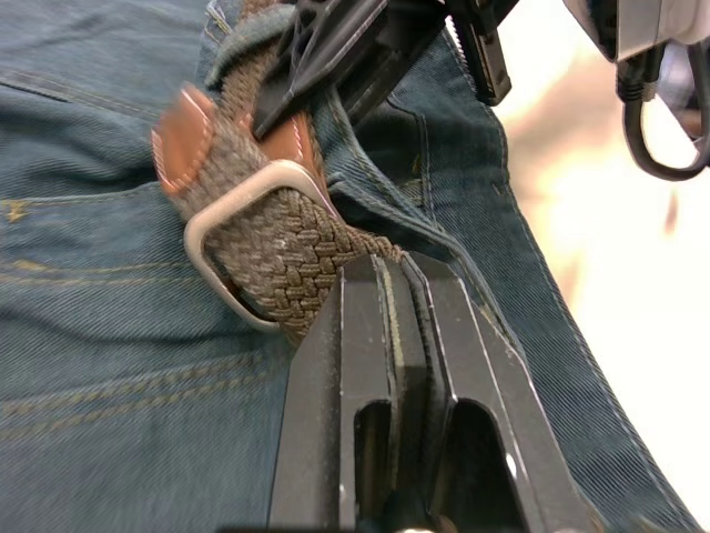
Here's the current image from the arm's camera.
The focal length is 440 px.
depth check: the belt near (277, 267) beyond the spot at (635, 220)? Return a boolean.
False
Where along the depth axis is the silver buckle near (239, 189), counting from the camera?
Around 10.5cm.
Would you say the spot at (582, 193) is behind the spot at (264, 39), depth-wise, from the camera's view? Return a boolean.
True
How far from the camera would you say the spot at (555, 174) is?
Somewhere near 22.2cm.
What's the spatial distance between the spot at (635, 220) and the silver buckle near (239, 189)?
Somewhere around 19.4cm.
Report the depth value at the spot at (186, 489).
It's about 12.3cm away.
Depth of the spot at (606, 255) from the viewer?
The spot at (606, 255) sits about 19.7cm away.
